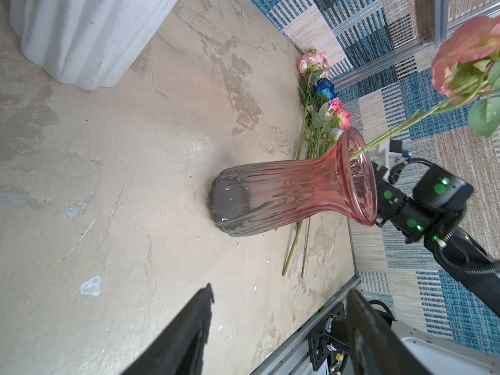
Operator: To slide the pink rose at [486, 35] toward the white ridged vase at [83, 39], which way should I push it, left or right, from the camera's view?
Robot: Left
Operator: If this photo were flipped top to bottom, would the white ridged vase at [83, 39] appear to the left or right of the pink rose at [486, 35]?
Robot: Left
